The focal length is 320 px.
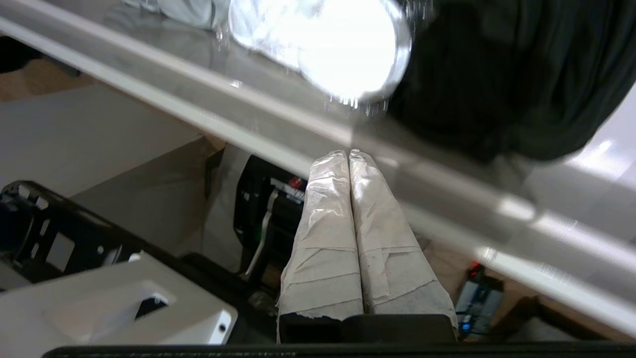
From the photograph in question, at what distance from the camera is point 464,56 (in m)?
0.271

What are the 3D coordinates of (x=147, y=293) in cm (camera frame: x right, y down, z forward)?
(-25.3, 16.4, 46.7)

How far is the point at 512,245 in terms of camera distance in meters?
0.248

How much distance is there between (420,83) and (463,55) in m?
0.047

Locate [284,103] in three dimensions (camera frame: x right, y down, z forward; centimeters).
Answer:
(-3.7, -8.4, 34.4)

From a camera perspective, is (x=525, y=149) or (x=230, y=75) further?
(x=230, y=75)

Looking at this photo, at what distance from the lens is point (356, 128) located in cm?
33.0

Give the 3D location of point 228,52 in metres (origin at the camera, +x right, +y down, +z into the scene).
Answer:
(-0.123, -0.176, 0.433)

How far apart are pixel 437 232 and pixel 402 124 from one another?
137 millimetres

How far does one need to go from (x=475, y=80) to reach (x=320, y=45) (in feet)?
0.561

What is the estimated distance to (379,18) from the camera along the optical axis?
0.305m

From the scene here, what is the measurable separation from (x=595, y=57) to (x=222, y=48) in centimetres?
40.7

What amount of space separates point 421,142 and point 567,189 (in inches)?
5.82

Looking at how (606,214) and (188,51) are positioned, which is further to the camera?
(188,51)

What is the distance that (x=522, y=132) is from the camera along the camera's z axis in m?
0.259

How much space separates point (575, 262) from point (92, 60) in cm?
51.3

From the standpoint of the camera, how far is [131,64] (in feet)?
1.213

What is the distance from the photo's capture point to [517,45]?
24.2 centimetres

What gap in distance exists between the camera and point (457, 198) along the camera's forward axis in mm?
273

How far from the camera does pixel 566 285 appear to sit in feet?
0.756

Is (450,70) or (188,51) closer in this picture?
(450,70)
